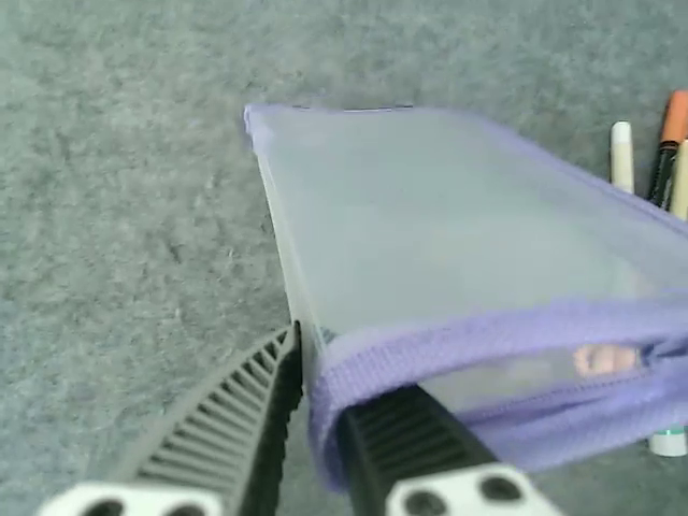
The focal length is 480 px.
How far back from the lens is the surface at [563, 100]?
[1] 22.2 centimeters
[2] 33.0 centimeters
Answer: [2] 33.0 centimeters
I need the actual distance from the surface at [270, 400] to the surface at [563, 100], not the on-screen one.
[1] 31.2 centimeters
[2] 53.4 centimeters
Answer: [1] 31.2 centimeters
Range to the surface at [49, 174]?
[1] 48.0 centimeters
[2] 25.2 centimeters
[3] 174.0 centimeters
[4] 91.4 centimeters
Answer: [2] 25.2 centimeters
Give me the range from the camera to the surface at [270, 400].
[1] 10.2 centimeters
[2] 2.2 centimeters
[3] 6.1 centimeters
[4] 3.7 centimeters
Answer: [1] 10.2 centimeters
